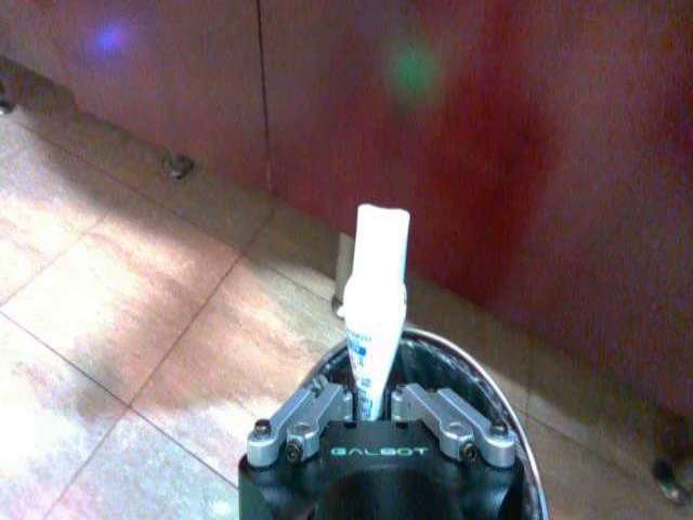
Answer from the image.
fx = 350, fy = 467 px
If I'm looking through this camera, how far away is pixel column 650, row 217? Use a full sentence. Pixel column 650, row 217 sits 34.6 centimetres from the camera.
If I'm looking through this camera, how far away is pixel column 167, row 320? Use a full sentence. Pixel column 167, row 320 sits 66.3 centimetres from the camera.
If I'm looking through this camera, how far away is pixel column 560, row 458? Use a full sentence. Pixel column 560, row 458 sits 60.2 centimetres from the camera.
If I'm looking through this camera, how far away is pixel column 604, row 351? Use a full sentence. Pixel column 604, row 351 sits 43.8 centimetres from the camera.
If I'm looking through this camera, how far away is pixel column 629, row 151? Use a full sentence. Pixel column 629, row 151 sits 32.7 centimetres from the camera.
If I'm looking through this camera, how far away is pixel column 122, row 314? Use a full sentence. Pixel column 122, row 314 sits 65.9 centimetres from the camera.
